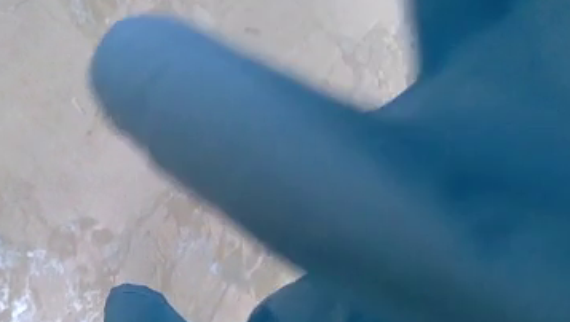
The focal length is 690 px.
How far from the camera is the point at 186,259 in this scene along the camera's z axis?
0.409 metres

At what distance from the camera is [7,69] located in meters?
0.359

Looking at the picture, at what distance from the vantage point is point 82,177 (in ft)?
1.228

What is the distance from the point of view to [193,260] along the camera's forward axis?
41.4 cm

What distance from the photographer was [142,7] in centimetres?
43.7

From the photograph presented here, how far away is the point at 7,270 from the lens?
1.077ft

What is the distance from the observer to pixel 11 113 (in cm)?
35.4

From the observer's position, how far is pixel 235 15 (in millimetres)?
492

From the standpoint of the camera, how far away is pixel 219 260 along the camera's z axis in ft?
1.402
